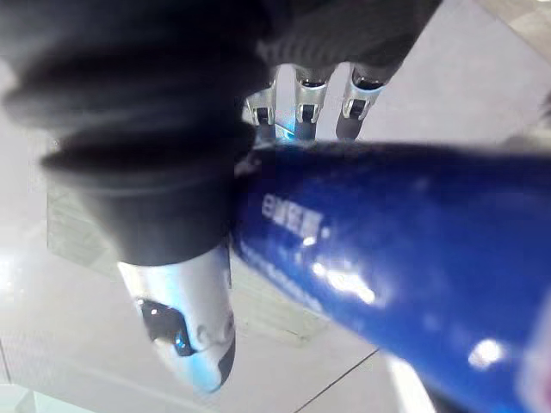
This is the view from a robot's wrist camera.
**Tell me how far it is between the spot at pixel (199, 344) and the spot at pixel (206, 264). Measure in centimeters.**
2.5 cm.

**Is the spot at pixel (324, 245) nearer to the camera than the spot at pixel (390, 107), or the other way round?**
The spot at pixel (324, 245).

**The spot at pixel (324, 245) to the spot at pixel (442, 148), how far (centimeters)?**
3.6 cm.

